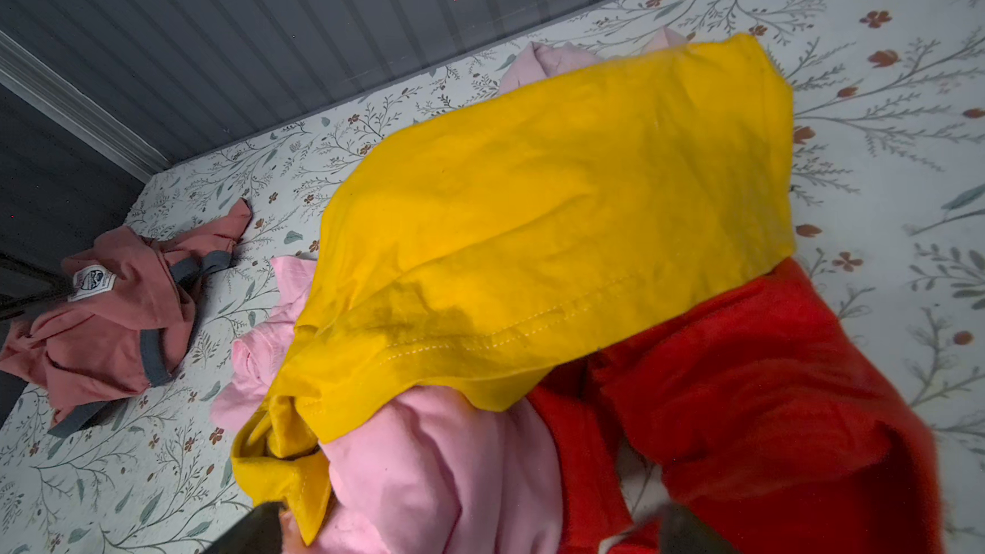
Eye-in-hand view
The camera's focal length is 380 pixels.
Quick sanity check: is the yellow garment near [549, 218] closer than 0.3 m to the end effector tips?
yep
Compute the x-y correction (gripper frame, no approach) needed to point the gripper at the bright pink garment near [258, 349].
left: 0.182 m / down: 0.094 m
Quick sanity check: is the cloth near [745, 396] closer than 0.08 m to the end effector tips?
nope
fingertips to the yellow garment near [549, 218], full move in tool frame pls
right: 0.035 m / up: 0.046 m / forward: 0.099 m
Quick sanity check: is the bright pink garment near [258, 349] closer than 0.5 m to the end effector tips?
yep
